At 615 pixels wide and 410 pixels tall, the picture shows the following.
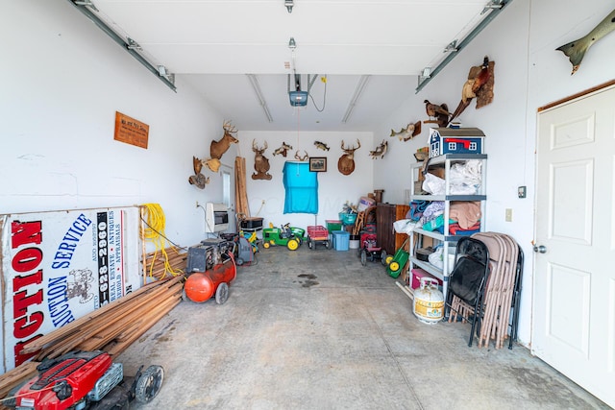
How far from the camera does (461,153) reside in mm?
2486

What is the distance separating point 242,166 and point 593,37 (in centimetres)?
636

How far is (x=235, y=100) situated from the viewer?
452 cm

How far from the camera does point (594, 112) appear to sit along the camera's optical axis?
5.06ft

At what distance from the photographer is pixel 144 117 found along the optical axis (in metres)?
2.84

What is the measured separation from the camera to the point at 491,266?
2049mm

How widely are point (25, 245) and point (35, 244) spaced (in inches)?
2.2

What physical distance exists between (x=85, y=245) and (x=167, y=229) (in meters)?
1.27

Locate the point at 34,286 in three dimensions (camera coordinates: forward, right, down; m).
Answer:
(1.64, -2.01, 0.60)

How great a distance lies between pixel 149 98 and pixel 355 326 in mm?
3783

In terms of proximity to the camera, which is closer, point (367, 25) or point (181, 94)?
point (367, 25)

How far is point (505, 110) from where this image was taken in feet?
7.38

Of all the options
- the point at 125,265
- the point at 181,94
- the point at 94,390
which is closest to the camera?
the point at 94,390

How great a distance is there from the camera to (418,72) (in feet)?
9.36

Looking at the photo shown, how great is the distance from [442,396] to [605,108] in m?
2.23

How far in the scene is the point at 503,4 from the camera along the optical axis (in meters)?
2.01

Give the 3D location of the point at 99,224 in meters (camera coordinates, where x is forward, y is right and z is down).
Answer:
(2.17, -2.02, 0.19)

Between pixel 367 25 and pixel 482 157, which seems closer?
pixel 367 25

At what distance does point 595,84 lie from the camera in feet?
5.09

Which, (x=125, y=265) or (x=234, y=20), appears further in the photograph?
(x=125, y=265)

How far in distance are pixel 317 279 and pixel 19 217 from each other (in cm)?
332

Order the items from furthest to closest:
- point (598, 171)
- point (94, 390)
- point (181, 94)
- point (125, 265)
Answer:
point (181, 94) → point (125, 265) → point (598, 171) → point (94, 390)

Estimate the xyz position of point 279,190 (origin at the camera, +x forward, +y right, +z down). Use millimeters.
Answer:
(6945, -880, -447)
